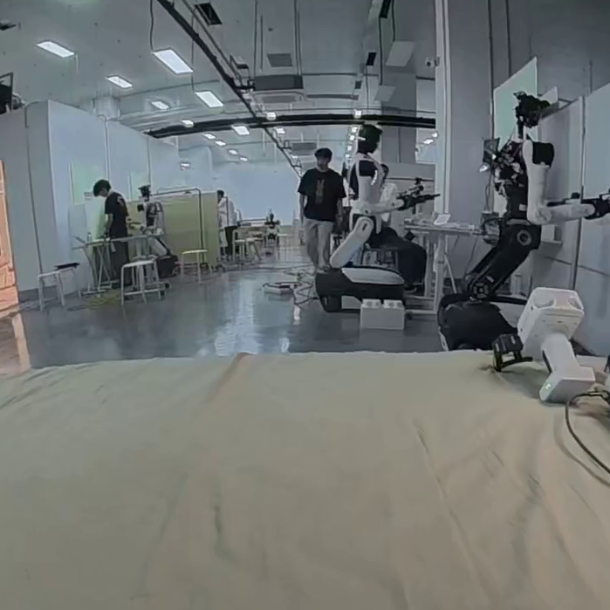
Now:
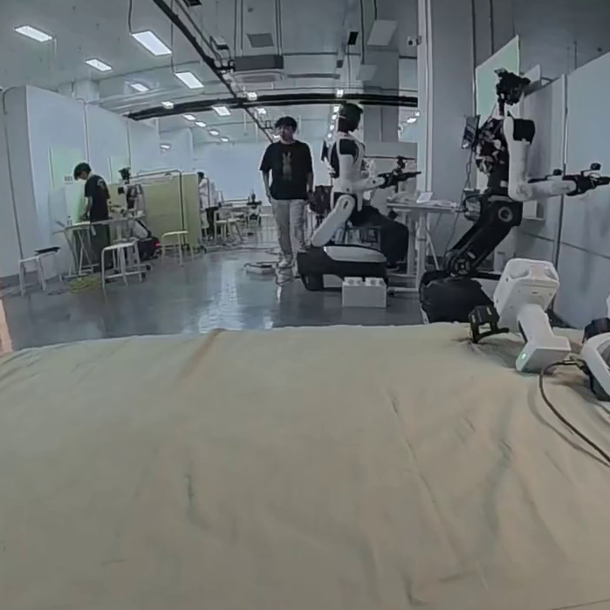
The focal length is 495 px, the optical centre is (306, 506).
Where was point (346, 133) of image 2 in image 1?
[366, 154]
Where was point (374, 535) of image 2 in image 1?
[405, 573]
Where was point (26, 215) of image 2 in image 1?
[46, 230]
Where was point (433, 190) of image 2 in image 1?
[451, 212]
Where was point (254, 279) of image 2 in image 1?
[272, 299]
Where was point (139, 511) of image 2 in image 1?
[166, 543]
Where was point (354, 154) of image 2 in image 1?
[374, 175]
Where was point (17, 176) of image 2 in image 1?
[37, 191]
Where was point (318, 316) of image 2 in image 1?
[336, 338]
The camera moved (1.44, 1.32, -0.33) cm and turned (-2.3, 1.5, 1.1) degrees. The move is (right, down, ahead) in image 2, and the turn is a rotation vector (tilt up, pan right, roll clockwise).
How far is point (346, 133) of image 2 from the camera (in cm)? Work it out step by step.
Match in image 1: (366, 154)
Lens distortion: too large to triangulate
Depth by eye ≈ 304.6 cm
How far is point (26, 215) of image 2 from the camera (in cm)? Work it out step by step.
Match in image 1: (46, 230)
Lens distortion: too large to triangulate
Depth by eye ≈ 519.0 cm
